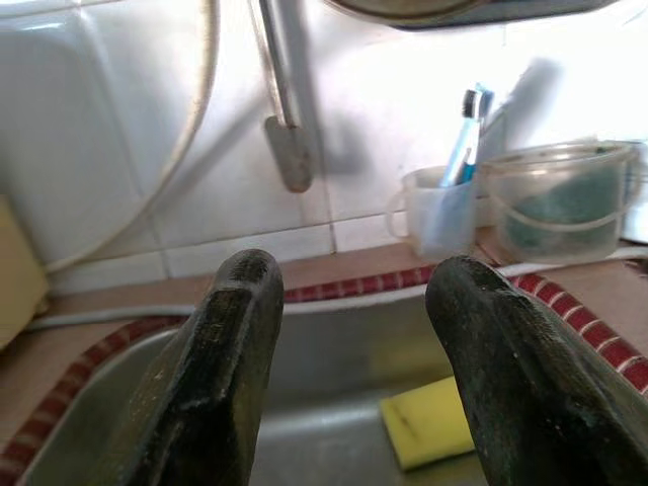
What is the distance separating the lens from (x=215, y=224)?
440 mm

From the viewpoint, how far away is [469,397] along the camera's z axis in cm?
8.1

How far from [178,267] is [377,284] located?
225 millimetres

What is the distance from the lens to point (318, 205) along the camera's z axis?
17.35 inches

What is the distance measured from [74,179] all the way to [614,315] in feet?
1.627

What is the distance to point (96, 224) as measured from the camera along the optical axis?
0.428 m

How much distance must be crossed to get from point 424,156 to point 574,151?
14.0cm

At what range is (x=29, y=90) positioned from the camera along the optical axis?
0.377 meters

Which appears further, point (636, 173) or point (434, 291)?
point (636, 173)

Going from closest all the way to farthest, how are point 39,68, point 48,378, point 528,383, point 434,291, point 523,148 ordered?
1. point 528,383
2. point 434,291
3. point 48,378
4. point 39,68
5. point 523,148

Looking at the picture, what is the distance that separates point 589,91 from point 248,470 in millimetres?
457

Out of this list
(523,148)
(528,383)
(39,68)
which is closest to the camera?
(528,383)

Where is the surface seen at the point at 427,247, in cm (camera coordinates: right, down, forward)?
(10.1, 0.6, 39.9)

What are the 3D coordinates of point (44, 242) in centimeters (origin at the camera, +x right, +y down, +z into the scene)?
(-30.0, 0.1, 43.0)

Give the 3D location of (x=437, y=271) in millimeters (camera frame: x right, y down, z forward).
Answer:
(28, 7, 101)

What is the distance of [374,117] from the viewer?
40.7 cm

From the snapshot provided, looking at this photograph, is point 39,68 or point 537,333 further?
point 39,68

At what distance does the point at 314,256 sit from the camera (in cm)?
46.0

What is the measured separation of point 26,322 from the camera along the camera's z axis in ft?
1.238

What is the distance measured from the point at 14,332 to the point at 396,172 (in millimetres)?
391

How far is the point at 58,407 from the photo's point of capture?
0.309m

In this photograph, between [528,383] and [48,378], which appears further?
[48,378]

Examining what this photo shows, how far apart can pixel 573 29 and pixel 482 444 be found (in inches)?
17.59
